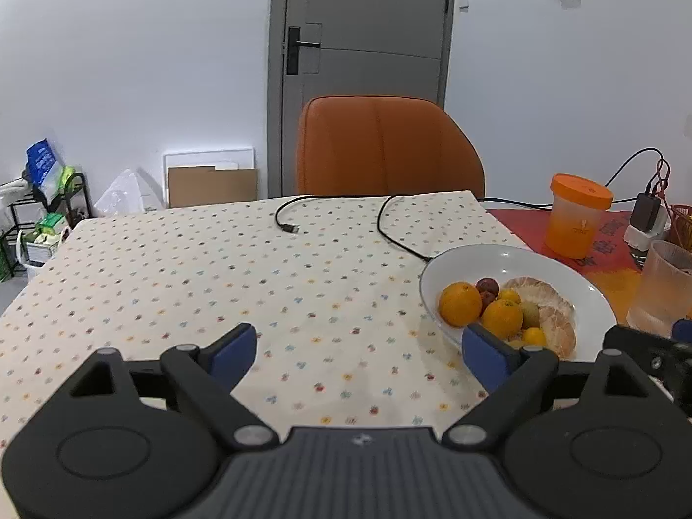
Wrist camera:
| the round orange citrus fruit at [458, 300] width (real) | 3.9 cm. |
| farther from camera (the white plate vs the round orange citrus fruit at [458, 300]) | The white plate. |
